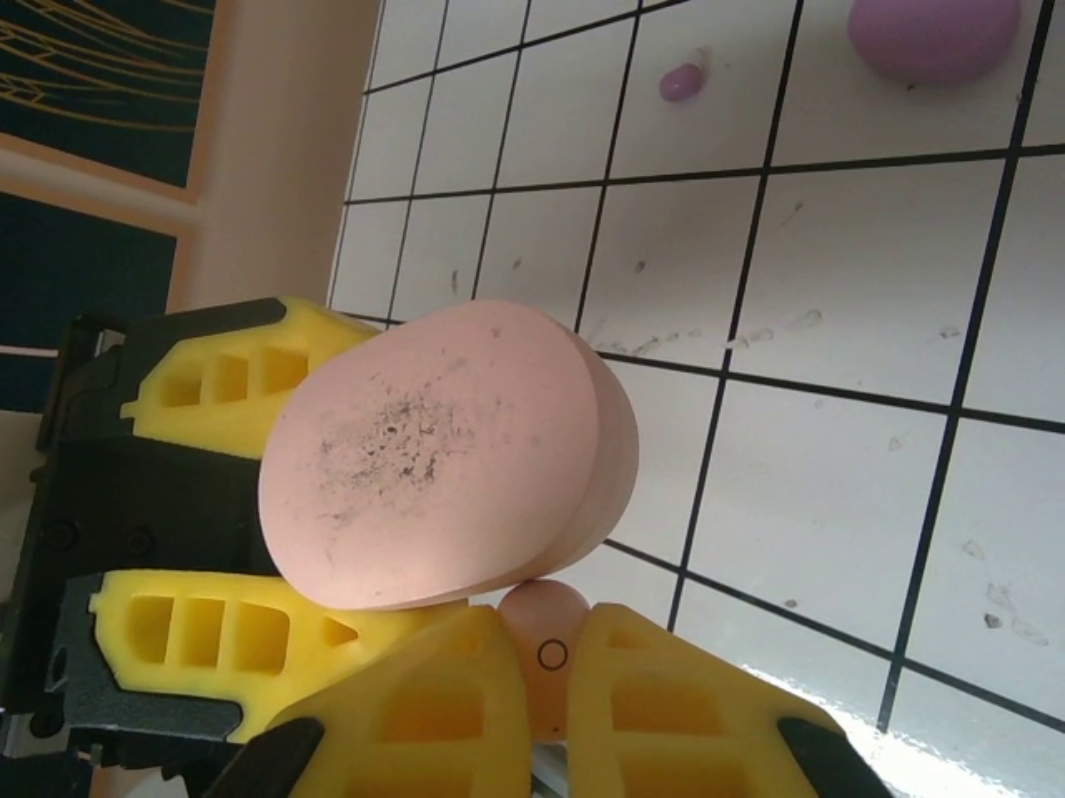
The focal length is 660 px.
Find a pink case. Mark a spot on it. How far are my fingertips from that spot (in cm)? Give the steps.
Where the fingertips would meet: at (546, 648), depth ~ 9.3 cm
Pink case: at (450, 449), depth ~ 8.6 cm
Ahead = object depth - fingertip depth = 8.6 - 9.3 = -0.7 cm
Right of the fingertips ~ -1.3 cm
Down from the fingertips ~ -2.9 cm
Distance = sqrt(ahead**2 + right**2 + down**2) = sqrt((-0.7)**2 + (-1.3)**2 + (-2.9)**2) = 3.3 cm
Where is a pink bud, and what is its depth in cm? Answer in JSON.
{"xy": [536, 634], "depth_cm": 8.3}
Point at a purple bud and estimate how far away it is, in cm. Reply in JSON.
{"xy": [681, 82], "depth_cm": 34.2}
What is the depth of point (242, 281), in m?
0.618
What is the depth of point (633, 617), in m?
0.086
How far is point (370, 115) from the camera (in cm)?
58.1
